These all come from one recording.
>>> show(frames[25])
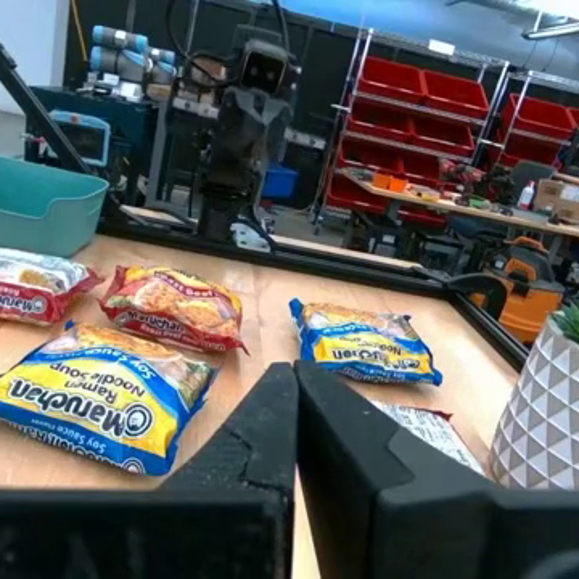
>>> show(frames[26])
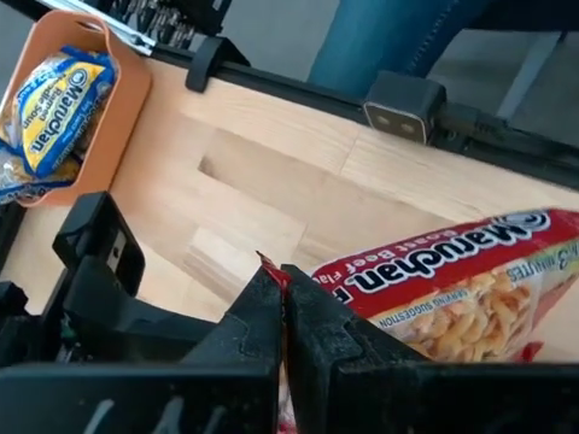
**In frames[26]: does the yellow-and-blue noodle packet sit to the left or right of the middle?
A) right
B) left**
B) left

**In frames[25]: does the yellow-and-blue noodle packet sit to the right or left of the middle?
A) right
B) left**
B) left

